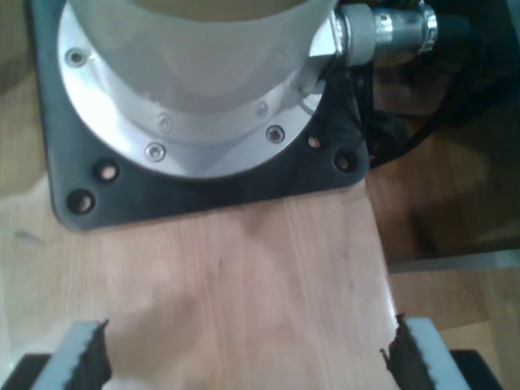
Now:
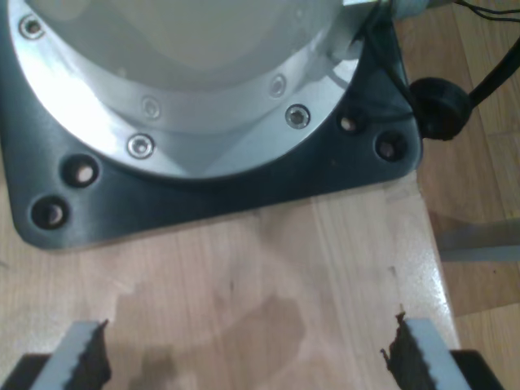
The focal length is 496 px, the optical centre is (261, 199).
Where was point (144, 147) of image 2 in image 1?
[157, 153]
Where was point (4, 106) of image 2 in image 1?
[48, 118]
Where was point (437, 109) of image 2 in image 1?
[381, 134]
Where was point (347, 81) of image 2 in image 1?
[313, 109]
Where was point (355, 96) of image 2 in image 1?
[319, 121]
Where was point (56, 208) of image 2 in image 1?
[85, 198]
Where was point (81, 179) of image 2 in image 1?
[105, 176]
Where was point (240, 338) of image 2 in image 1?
[225, 305]
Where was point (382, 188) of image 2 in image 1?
[339, 192]
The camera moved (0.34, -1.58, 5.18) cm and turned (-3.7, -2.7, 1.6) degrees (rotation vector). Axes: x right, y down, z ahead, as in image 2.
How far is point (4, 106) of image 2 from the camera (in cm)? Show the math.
Match in image 1: (48, 118)
Lens distortion: small
Corrected for the turn = (48, 118) rotated by (3.7, 2.7, -1.6) degrees = (70, 92)
Parallax in x = 70 - 4 = 66 px
Pixels from centre = 70 - 261 = -191 px
Depth = (focal length * move right - pixels from centre * move ahead) / parallax = (496 * 0.34 - (-191) * 5.18) / 66 = (168.64 - (-989.38)) / 66 = 1158.02 / 66 = 17.5 cm
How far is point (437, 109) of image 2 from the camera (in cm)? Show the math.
Match in image 1: (381, 134)
Lens distortion: small
Corrected for the turn = (381, 134) rotated by (3.7, 2.7, -1.6) degrees = (405, 96)
Parallax in x = 405 - 437 = -32 px
Pixels from centre = 405 - 261 = 144 px
Depth = (focal length * move right - pixels from centre * move ahead) / parallax = (496 * 0.34 - 144 * 5.18) / (-32) = (168.64 - 745.92) / (-32) = -577.28 / (-32) = 18.0 cm
